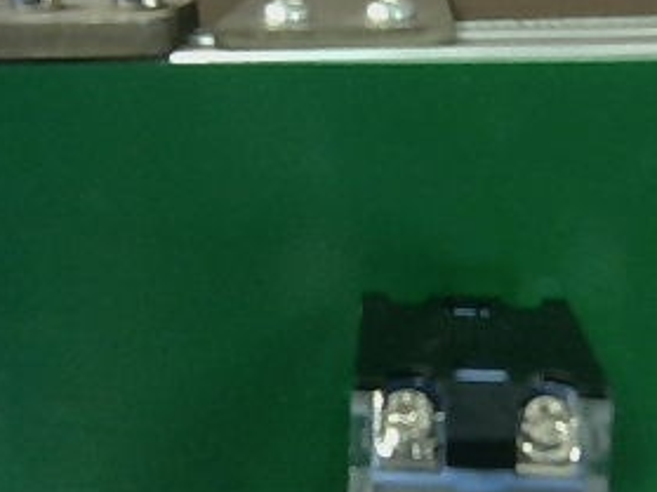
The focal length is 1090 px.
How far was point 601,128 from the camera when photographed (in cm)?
14.8

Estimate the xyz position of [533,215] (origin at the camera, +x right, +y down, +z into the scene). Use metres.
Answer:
(0.029, -0.004, 0.153)

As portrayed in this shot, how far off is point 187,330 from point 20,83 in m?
0.043

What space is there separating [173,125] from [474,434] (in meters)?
0.060

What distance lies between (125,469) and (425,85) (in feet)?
0.249

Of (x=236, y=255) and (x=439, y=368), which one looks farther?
(x=236, y=255)

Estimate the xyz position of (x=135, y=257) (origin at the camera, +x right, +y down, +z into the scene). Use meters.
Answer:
(-0.028, 0.002, 0.160)

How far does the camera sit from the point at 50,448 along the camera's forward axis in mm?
172

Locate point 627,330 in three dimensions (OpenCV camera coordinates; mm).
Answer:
(43, 12, 158)

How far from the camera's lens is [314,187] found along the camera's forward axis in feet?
0.507

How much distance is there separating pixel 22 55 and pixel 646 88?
3.37 inches

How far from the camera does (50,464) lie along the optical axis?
173 millimetres

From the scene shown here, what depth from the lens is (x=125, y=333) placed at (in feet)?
0.540

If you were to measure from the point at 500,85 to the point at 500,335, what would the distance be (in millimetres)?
34

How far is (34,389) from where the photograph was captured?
169 millimetres

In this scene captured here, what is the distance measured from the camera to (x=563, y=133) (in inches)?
5.86

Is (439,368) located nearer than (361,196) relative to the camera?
Yes

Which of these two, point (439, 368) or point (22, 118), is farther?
point (22, 118)

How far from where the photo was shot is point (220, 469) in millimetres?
171

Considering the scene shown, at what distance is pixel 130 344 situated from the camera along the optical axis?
0.165 metres
